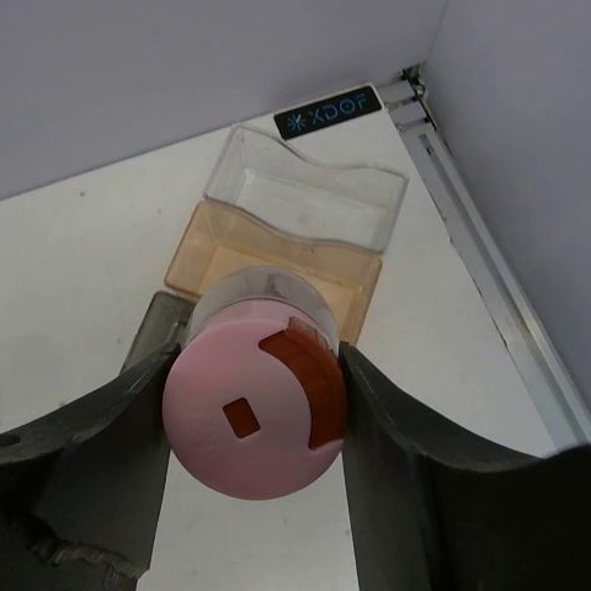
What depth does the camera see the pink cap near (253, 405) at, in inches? Approximately 4.5 in.
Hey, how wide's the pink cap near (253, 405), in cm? Maybe 4.6 cm.
